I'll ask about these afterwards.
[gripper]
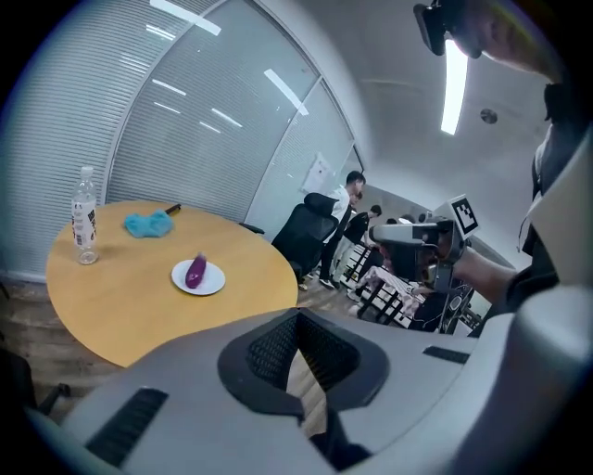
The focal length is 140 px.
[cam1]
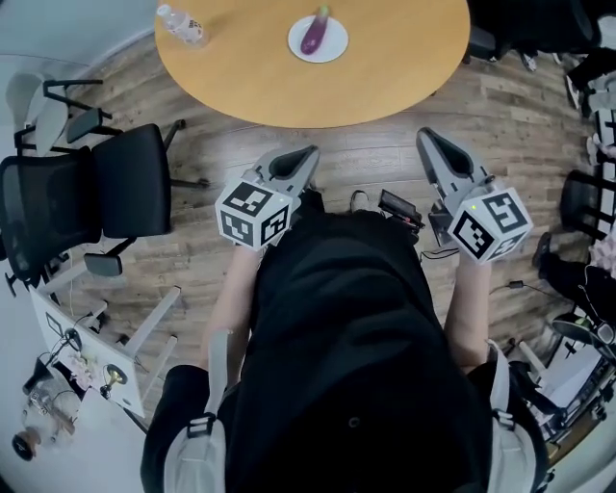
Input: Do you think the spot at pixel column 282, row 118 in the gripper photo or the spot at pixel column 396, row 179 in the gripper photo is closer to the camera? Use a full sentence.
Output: When the spot at pixel column 282, row 118 in the gripper photo and the spot at pixel column 396, row 179 in the gripper photo are compared by distance to the camera, the closer is the spot at pixel column 282, row 118 in the gripper photo.
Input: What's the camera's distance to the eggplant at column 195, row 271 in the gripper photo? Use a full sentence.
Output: The eggplant at column 195, row 271 in the gripper photo appears at a camera distance of 0.33 meters.
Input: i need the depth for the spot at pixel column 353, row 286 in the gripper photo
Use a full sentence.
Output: The spot at pixel column 353, row 286 in the gripper photo lies at roughly 2.62 meters from the camera.
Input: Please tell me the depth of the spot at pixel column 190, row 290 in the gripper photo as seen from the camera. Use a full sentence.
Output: The depth of the spot at pixel column 190, row 290 in the gripper photo is 0.30 meters.
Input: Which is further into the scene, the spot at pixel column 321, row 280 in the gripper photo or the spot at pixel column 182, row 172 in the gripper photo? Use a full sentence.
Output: Of the spot at pixel column 321, row 280 in the gripper photo and the spot at pixel column 182, row 172 in the gripper photo, the one with the larger depth is the spot at pixel column 321, row 280 in the gripper photo.
